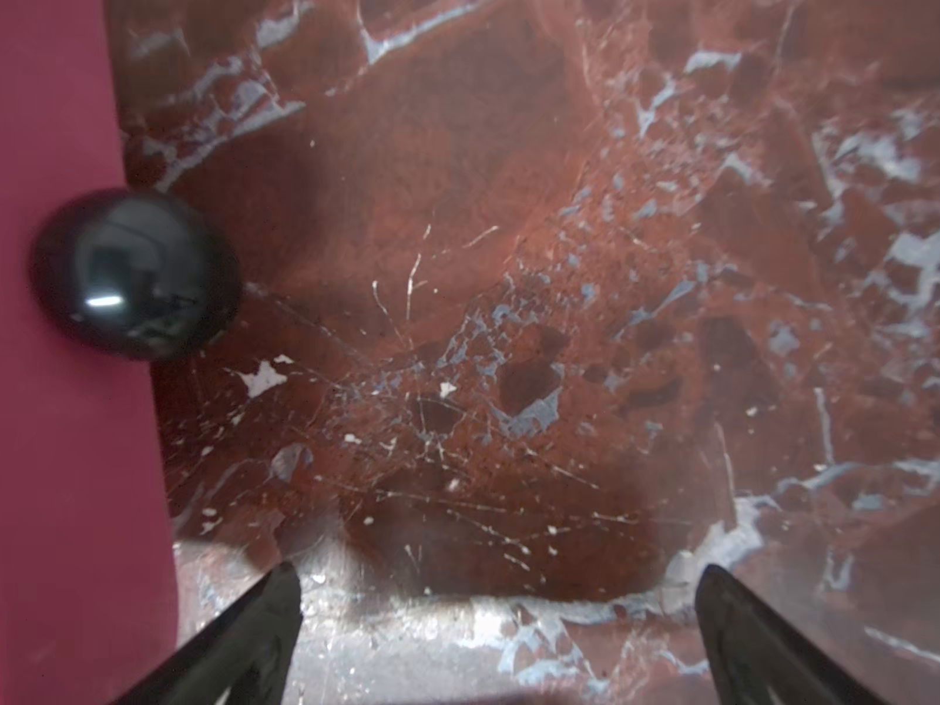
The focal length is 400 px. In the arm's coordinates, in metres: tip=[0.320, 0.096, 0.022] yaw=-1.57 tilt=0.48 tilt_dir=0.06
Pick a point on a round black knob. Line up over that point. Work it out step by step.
Round black knob: pixel (133, 270)
Going straight down, the gripper lands at: (498, 551)
Error right in the picture ≈ -0.063 m
Error up in the picture ≈ 0.063 m
Picture right, in the arm's axes = (cos(yaw), sin(yaw)) = (cos(-1.57), sin(-1.57)) = (0.001, -1.000)
Picture up, in the arm's axes = (-sin(yaw), cos(yaw)) = (1.000, 0.001)
Move = error right × picture right + error up × picture up = -0.063 × (0.001, -1.000) + 0.063 × (1.000, 0.001) = (0.063, 0.063) m
Goal = tip + move = (0.320, 0.096) + (0.063, 0.063) = (0.383, 0.159) m
Distance to move = √(0.063² + 0.063²) = 0.089 m
Lined up before moving (within 0.02 m)? 0.089 ≥ 0.02, so no
